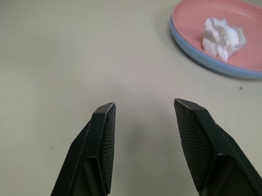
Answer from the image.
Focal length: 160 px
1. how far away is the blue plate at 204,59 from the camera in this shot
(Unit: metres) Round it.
0.20 metres
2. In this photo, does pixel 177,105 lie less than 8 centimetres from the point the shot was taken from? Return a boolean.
False
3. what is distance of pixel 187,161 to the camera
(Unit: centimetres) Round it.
8 centimetres
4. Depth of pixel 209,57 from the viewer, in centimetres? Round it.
20 centimetres
